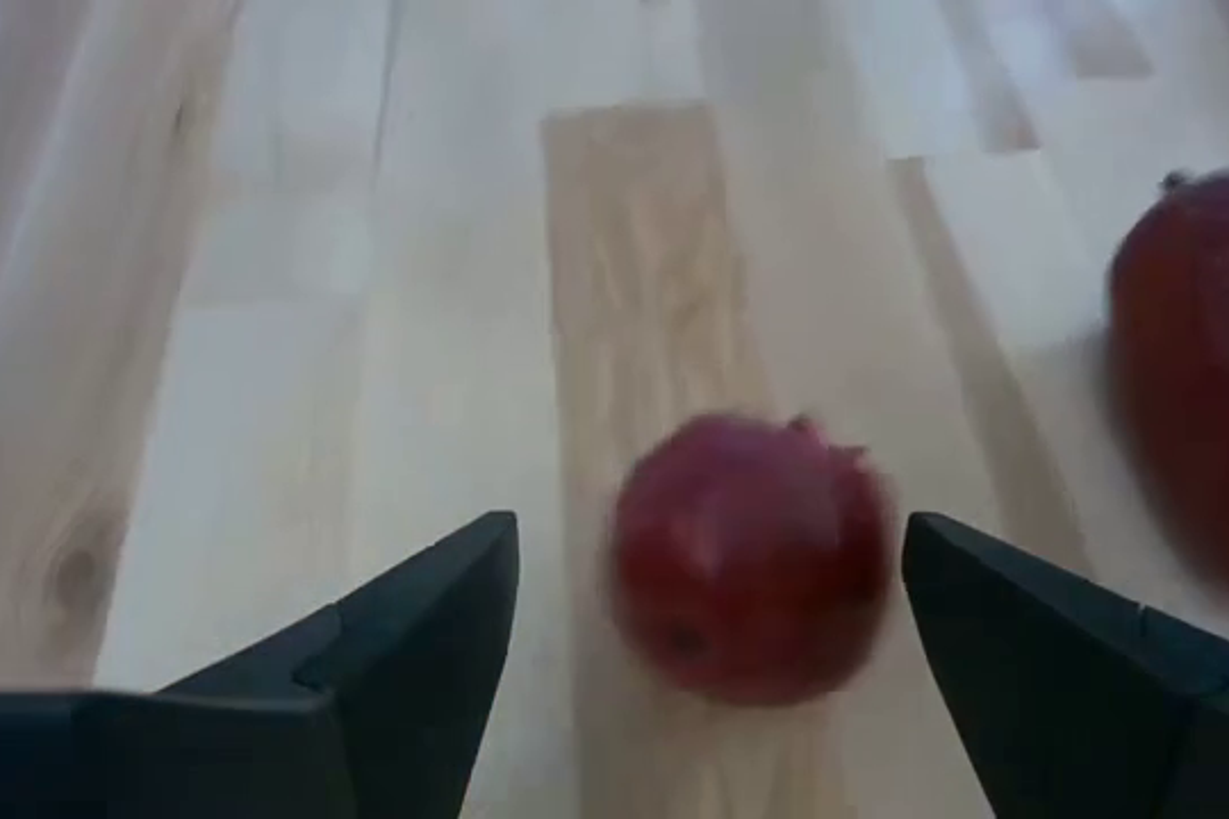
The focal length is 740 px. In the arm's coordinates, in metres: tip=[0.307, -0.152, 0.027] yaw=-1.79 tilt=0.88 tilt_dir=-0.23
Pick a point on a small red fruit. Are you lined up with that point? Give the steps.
Small red fruit: pixel (749, 553)
Spot straight below the gripper: (726, 546)
Offset right in the picture ≈ 0.002 m
Offset up in the picture ≈ -0.005 m
Picture right, in the arm's axes = (cos(yaw), sin(yaw)) = (cos(-1.79), sin(-1.79)) = (-0.217, -0.976)
Picture up, in the arm's axes = (-sin(yaw), cos(yaw)) = (0.976, -0.217)
Move = offset right × picture right + offset up × picture up = 0.002 × (-0.217, -0.976) + (-0.005) × (0.976, -0.217) = (-0.005, -0.001) m
Goal = tip + move = (0.307, -0.152) + (-0.005, -0.001) = (0.302, -0.153) m
Distance to move = √((-0.005)² + (-0.001)²) = 0.005 m
Lined up (within 0.02 m)? 0.005 < 0.02, so yes
